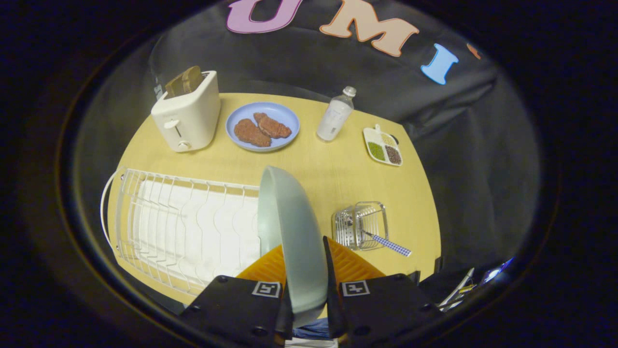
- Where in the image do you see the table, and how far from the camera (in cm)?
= 328,179, 40 cm
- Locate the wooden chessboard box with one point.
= Not in frame.
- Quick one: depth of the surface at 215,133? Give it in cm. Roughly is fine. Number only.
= 37
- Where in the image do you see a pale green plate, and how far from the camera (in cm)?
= 290,226, 9 cm
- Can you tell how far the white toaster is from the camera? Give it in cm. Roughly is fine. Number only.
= 22
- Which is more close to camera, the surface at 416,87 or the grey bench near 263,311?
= Not in the image.
